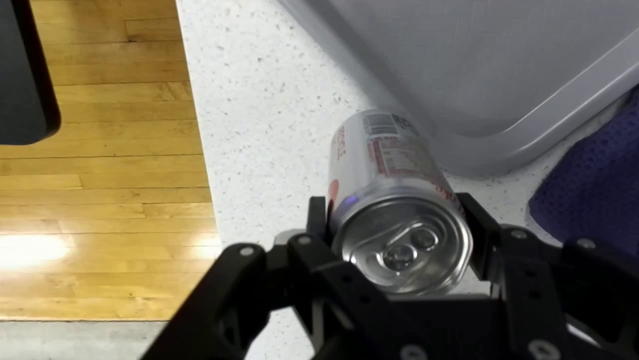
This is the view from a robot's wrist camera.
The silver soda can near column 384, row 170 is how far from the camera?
The silver soda can near column 384, row 170 sits about 15.1 centimeters away.

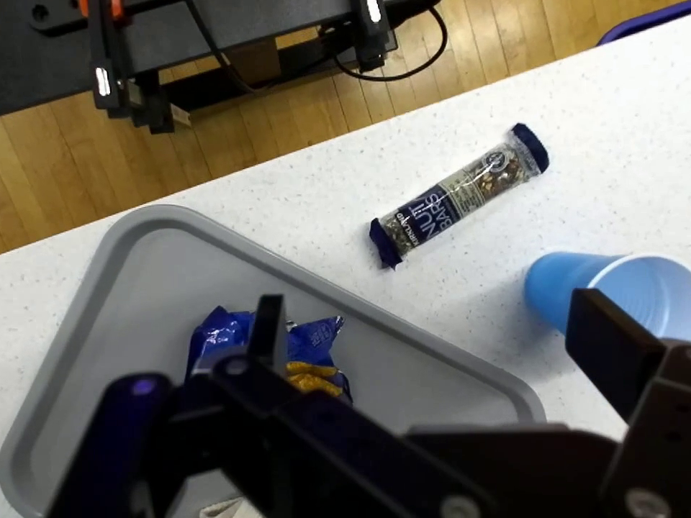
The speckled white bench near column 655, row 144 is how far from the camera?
The speckled white bench near column 655, row 144 sits about 45.2 centimeters away.

